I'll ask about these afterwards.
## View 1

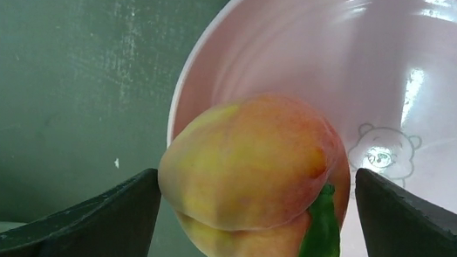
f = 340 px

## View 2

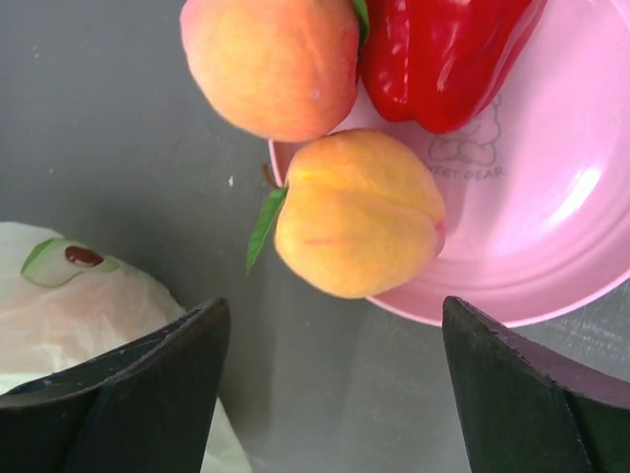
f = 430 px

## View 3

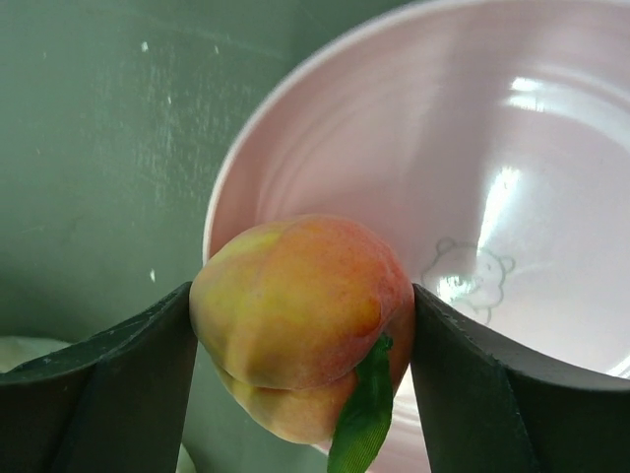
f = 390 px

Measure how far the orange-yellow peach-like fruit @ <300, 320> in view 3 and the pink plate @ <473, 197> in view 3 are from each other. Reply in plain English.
approx 0.081 m
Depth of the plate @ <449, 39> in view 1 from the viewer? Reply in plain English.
About 0.138 m.
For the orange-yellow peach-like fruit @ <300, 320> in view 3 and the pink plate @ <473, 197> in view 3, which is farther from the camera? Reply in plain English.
The pink plate is the farther one.
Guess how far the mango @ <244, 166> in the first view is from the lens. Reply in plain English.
That's 0.112 m.
